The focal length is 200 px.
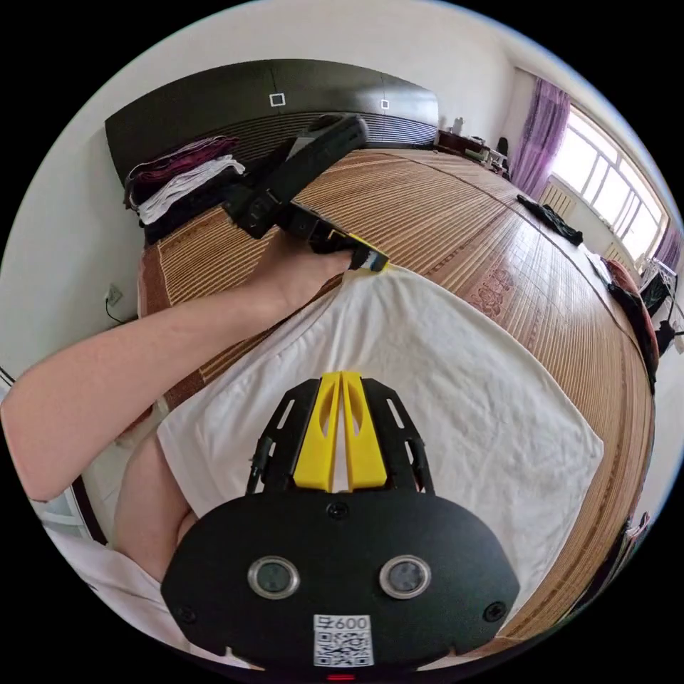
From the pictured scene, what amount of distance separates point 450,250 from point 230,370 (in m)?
0.484

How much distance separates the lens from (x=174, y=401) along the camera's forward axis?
0.225 metres

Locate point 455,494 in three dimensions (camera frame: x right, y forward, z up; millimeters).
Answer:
(130, 174, -162)

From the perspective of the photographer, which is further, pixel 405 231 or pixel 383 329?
pixel 405 231

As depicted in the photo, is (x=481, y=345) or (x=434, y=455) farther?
(x=481, y=345)

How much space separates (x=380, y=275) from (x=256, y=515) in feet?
1.103

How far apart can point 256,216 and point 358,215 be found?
0.362 metres

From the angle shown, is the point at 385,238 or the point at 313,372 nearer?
the point at 313,372

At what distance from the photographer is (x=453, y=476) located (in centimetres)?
18.3

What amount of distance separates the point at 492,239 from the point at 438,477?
60.0cm

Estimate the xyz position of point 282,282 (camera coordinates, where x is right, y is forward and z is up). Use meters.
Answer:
(-0.065, 0.208, 0.076)

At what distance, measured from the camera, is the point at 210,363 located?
0.822ft

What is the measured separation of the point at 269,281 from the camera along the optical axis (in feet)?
0.667

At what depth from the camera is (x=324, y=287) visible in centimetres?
31.2

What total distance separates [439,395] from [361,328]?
13.4 cm

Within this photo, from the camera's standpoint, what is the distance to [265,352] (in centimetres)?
25.1

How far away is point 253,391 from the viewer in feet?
0.738

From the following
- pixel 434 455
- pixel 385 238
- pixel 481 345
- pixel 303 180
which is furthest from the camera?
pixel 385 238

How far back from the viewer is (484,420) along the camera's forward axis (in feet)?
0.687

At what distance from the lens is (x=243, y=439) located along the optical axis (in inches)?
7.91

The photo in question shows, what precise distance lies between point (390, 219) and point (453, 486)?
1.745ft

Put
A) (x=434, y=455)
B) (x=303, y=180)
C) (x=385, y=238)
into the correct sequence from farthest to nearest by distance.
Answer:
1. (x=385, y=238)
2. (x=434, y=455)
3. (x=303, y=180)

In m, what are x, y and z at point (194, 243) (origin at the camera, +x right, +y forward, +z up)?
(-0.363, 0.374, 0.268)
